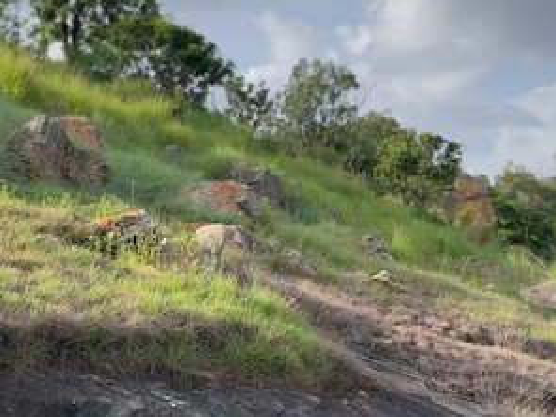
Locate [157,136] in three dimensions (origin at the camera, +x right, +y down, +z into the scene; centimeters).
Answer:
(-165, -98, 1413)

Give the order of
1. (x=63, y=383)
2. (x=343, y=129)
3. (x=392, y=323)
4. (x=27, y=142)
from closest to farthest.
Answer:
(x=63, y=383)
(x=392, y=323)
(x=27, y=142)
(x=343, y=129)

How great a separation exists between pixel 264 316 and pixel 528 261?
1237 cm

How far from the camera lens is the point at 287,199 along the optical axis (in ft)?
46.6

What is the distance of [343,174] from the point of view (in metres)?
18.7

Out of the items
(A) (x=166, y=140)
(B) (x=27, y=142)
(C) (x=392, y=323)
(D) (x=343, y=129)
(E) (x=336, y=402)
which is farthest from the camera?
(D) (x=343, y=129)

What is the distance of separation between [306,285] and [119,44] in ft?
38.3

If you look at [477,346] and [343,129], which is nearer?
[477,346]

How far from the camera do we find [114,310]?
14.8ft

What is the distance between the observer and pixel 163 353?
450cm

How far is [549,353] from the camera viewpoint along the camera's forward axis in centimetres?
754

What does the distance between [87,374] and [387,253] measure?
884cm

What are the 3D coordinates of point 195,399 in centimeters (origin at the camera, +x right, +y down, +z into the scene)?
(-35, 80, 436)

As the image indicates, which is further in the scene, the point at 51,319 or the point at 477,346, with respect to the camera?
the point at 477,346

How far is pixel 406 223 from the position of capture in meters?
16.5

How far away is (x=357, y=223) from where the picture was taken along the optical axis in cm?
1514

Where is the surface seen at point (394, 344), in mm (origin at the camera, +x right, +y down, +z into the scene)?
(727, 850, 6584)

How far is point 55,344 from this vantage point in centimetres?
416

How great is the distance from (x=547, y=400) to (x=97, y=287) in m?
2.80

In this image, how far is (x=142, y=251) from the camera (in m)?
6.09

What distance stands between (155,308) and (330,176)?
12961 millimetres

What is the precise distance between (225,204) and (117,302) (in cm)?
610

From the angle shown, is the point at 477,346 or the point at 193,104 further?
the point at 193,104
